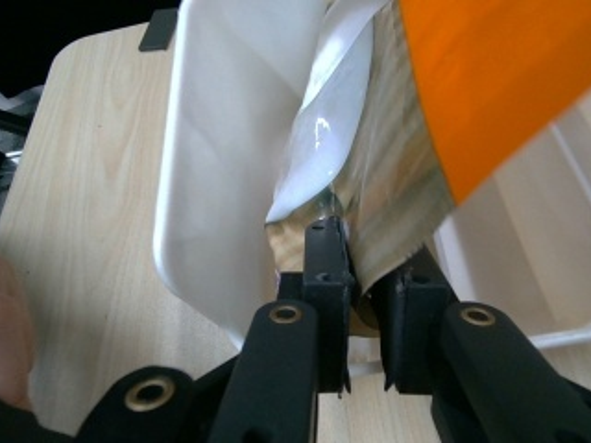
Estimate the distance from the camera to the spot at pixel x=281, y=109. 0.191 metres
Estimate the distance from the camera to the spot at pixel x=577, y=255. 0.159 metres
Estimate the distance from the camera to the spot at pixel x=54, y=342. 0.200 metres
